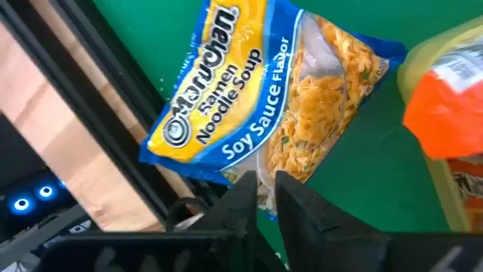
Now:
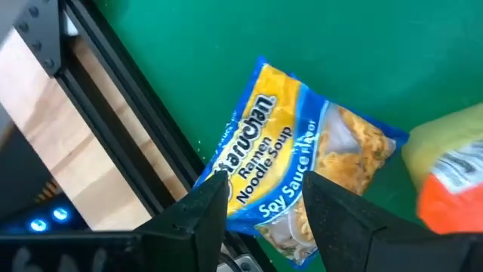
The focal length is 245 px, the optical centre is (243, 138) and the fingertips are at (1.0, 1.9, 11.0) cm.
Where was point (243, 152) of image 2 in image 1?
[204, 83]
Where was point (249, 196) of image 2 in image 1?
[210, 135]
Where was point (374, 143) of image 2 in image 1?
[360, 62]
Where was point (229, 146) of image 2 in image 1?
[188, 77]
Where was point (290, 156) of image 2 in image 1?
[260, 87]
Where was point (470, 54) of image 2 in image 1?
out of view
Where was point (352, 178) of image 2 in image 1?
[332, 109]
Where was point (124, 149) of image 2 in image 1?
[82, 95]
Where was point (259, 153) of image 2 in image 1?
[222, 84]
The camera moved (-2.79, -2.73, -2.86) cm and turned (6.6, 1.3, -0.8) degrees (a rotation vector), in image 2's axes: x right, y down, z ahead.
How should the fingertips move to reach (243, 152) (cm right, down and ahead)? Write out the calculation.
Same point in image 1: (204, 83)
Lens distortion: small
With the camera's turn undone = (204, 83) rotated by (-6.6, -1.3, 0.8) degrees = (200, 111)
Shift in x = 200 - 243 = -43 px
Pixels from centre = 200 - 243 = -43 px
Depth = (focal length · move right - pixels from centre · move ahead) / shift = (245 · (-2.79) - (-43) · (-2.86)) / (-43) = (-683.55 - 122.98) / (-43) = -806.53 / (-43) = 18.8 cm
Right of the camera = (x - centre x) · depth / focal length = (243 - 243) · 18.8 / 245 = 0.0 cm
Down from the camera = (y - centre y) · depth / focal length = (152 - 138) · 18.8 / 245 = 1.1 cm
From the fingertips = (right, down, depth) - fingertips = (0.0, 1.1, 18.8) - (1.0, 1.9, 11.0) = (-1.0, -0.8, 7.8) cm
If I closed now, would that point be between the fingertips? no
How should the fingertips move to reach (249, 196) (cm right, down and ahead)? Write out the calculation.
Same point in image 1: (210, 135)
Lens distortion: small
With the camera's turn undone = (210, 135) rotated by (-6.6, -1.3, 0.8) degrees = (204, 163)
Shift in x = 204 - 249 = -45 px
Pixels from centre = 204 - 243 = -39 px
Depth = (focal length · move right - pixels from centre · move ahead) / shift = (245 · (-2.79) - (-39) · (-2.86)) / (-45) = (-683.55 - 111.54) / (-45) = -795.09 / (-45) = 17.7 cm
Right of the camera = (x - centre x) · depth / focal length = (249 - 243) · 17.7 / 245 = 0.4 cm
Down from the camera = (y - centre y) · depth / focal length = (196 - 138) · 17.7 / 245 = 4.2 cm
From the fingertips = (right, down, depth) - fingertips = (0.4, 4.2, 17.7) - (1.0, 1.9, 11.0) = (-0.6, 2.3, 6.7) cm
If I closed now, would that point be between the fingertips? no
